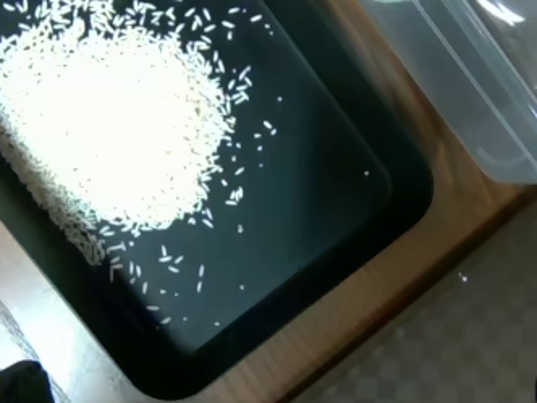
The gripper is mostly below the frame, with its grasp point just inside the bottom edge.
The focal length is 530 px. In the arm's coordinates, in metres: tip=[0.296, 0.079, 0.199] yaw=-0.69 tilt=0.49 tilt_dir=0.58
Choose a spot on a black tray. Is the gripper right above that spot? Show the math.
Black tray: pixel (340, 186)
Where the gripper would land: (235, 264)
Gap right in the image: about 0.060 m
Gap up in the image: about 0.045 m
Image right, in the arm's axes = (cos(yaw), sin(yaw)) = (cos(-0.69), sin(-0.69)) = (0.771, -0.637)
Image up, in the arm's axes = (-sin(yaw), cos(yaw)) = (0.637, 0.771)
Move = gap right * image right + gap up * image up = 0.060 * (0.771, -0.637) + 0.045 * (0.637, 0.771) = (0.075, -0.004) m
Goal = tip + move = (0.296, 0.079) + (0.075, -0.004) = (0.371, 0.075) m
Distance to move = sqrt(0.075^2 + (-0.004)^2) = 0.075 m
Lined up (within 0.02 m)? 0.075 >= 0.02, so no
